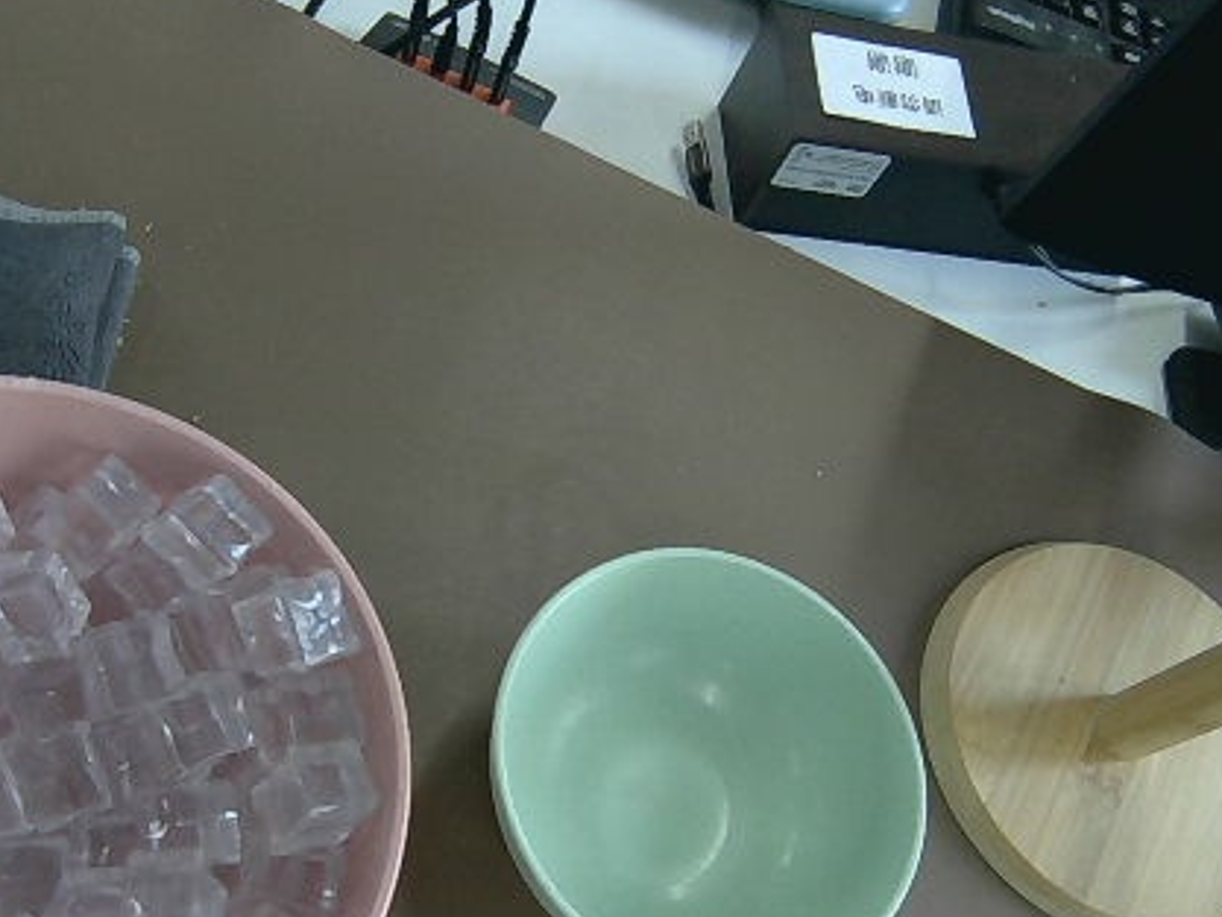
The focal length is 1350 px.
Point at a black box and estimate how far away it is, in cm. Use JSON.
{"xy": [909, 188], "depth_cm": 65.9}
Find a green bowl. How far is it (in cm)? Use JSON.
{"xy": [707, 769], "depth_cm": 43.9}
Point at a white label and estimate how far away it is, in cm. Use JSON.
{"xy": [889, 86], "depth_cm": 64.9}
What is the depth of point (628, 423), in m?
0.50
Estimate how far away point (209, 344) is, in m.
0.47
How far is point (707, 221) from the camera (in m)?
0.54
